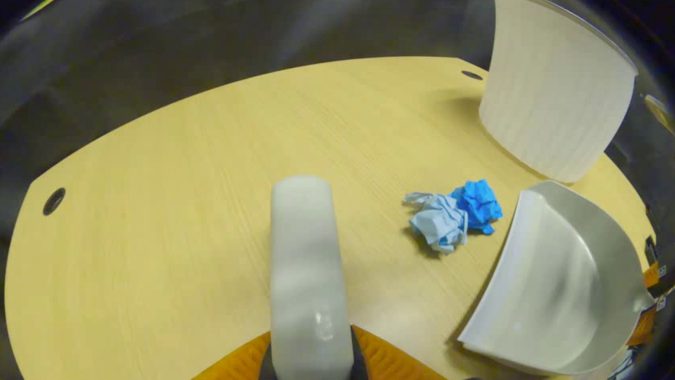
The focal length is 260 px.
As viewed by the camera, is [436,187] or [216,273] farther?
[436,187]

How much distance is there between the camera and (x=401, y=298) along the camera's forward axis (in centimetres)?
16.4

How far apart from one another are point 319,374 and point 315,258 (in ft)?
0.211

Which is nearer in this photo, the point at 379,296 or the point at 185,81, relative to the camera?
the point at 379,296

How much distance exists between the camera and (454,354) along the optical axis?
13.2 cm

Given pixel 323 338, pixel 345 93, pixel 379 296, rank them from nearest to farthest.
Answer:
pixel 323 338, pixel 379 296, pixel 345 93

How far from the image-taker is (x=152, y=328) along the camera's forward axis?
0.128 m

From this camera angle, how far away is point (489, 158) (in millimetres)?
281

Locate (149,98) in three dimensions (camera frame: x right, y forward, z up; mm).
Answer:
(-336, 352, 209)

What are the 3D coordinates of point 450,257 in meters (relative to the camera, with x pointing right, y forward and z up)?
(0.094, 0.188, -0.059)

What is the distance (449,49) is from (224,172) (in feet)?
2.459

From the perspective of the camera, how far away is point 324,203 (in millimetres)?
150

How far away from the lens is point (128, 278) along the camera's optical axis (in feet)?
0.503

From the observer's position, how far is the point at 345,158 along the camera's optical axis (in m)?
0.263

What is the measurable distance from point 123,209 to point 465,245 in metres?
0.342

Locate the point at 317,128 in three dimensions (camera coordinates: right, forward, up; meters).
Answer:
(-0.023, 0.299, 0.084)

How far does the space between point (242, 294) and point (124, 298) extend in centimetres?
11.3

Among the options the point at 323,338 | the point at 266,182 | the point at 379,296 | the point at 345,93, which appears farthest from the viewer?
the point at 345,93

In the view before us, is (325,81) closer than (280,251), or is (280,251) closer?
(280,251)

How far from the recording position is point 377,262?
0.183m

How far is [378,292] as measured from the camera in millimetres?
167

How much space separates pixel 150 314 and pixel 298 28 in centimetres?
55.4

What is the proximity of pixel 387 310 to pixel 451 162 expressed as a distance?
7.67 inches
